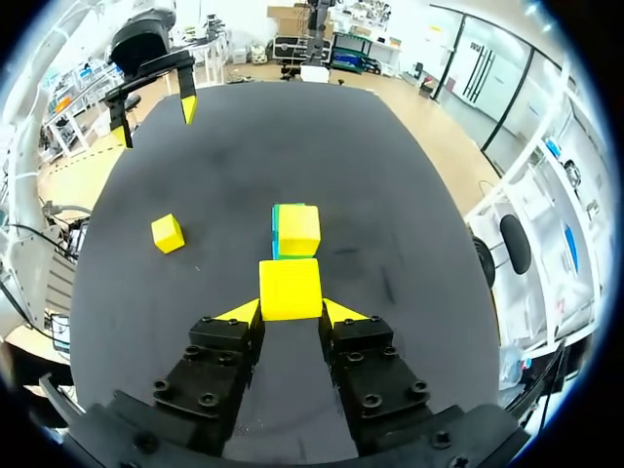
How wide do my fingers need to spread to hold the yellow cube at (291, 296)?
Roughly 1.2 in
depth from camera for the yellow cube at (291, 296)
Roughly 3.8 in
